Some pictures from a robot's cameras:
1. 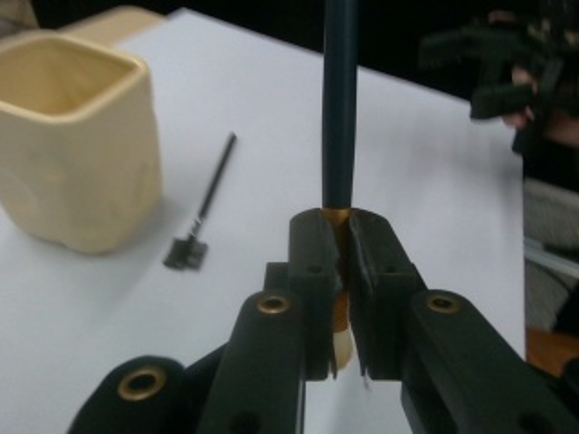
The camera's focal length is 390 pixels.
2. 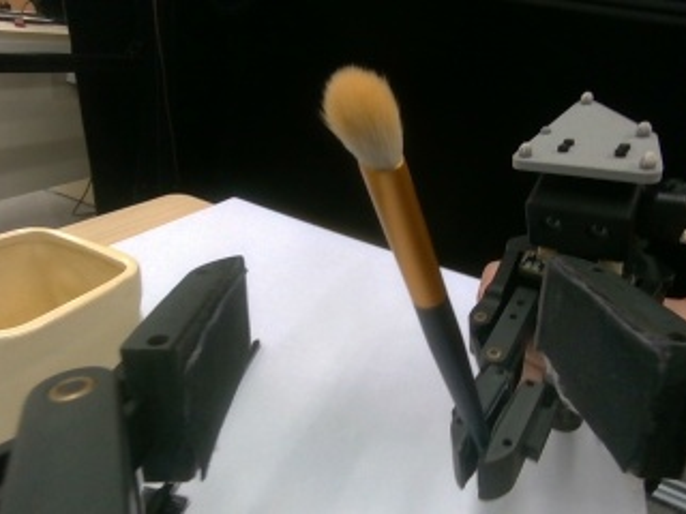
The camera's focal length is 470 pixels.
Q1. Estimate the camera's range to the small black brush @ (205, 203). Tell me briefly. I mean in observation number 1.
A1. Looks like 316 millimetres.

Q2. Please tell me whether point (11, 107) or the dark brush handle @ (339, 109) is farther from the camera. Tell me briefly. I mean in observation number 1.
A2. Farther: point (11, 107)

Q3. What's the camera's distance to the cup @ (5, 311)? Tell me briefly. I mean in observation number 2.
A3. 254 millimetres from the camera.

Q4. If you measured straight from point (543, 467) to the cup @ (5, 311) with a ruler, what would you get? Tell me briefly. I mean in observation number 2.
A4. Around 338 millimetres, point to point.

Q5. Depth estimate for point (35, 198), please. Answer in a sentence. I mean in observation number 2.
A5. It's roughly 1998 millimetres from the lens.

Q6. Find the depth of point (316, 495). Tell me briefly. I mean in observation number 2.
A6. Roughly 261 millimetres from the viewpoint.

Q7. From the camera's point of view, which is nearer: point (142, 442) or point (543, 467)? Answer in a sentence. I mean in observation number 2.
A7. Point (142, 442) is closer to the camera.

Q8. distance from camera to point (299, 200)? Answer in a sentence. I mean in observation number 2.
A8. Point (299, 200) sits about 1201 millimetres away.

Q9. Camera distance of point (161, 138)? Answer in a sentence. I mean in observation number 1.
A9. That's 368 millimetres.

